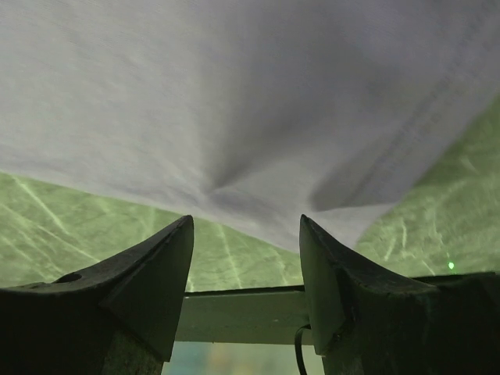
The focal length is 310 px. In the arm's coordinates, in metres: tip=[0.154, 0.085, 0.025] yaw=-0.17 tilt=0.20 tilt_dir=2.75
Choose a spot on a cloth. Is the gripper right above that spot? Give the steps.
Cloth: at (251, 115)
Where the gripper would land: (252, 197)
Gap right in the picture: about 0.000 m
Gap up in the picture: about 0.051 m
Picture right, in the arm's axes = (cos(yaw), sin(yaw)) = (cos(-0.17), sin(-0.17)) = (0.986, -0.169)
Picture up, in the arm's axes = (-sin(yaw), cos(yaw)) = (0.169, 0.986)
Move = gap right * picture right + gap up * picture up = 0.000 * (0.986, -0.169) + 0.051 * (0.169, 0.986) = (0.009, 0.050) m
Goal = tip + move = (0.154, 0.085) + (0.009, 0.050) = (0.163, 0.135) m
Distance to move = sqrt(0.009^2 + 0.050^2) = 0.051 m
Lined up (within 0.02 m)? 0.051 >= 0.02, so no
